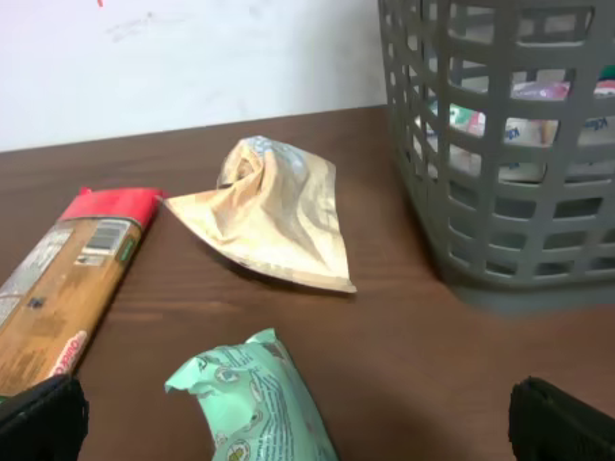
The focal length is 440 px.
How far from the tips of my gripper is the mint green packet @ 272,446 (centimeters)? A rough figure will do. roughly 12 cm
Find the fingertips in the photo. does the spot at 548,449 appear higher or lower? lower
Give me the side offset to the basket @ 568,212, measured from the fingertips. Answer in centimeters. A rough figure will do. right 15 cm
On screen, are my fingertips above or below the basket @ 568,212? below
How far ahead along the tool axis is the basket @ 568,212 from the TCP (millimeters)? roughly 154 mm
